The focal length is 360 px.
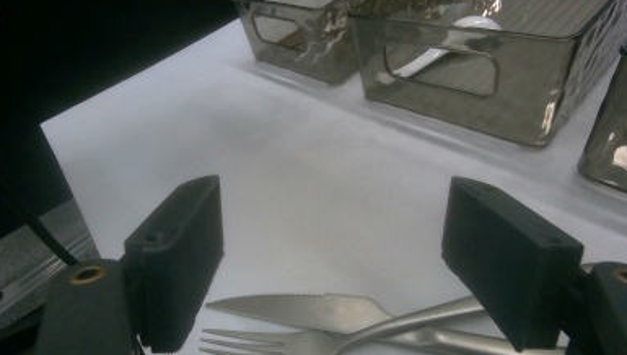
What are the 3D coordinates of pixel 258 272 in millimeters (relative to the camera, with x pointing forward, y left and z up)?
(215, 34, -58)

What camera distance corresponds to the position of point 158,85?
0.448m

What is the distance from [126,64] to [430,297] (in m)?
1.201

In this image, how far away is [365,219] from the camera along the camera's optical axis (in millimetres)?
226

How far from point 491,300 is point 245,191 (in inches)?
8.27

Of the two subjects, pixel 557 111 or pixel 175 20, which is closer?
pixel 557 111

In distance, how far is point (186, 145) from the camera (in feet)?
1.101

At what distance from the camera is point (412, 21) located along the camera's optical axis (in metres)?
0.234

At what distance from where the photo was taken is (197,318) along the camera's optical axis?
202 millimetres

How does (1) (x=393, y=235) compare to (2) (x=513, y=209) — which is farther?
(1) (x=393, y=235)

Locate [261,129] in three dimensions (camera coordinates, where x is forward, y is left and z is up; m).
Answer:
(0.325, 0.048, 0.044)

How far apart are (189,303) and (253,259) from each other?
0.494 ft

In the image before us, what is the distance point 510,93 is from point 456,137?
49mm

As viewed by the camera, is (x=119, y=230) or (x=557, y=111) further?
(x=119, y=230)

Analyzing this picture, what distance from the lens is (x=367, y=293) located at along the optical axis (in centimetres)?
19.1

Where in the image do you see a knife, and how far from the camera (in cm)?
[306, 310], 18.8 cm

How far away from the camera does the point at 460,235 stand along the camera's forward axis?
0.096m

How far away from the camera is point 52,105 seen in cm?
106.6
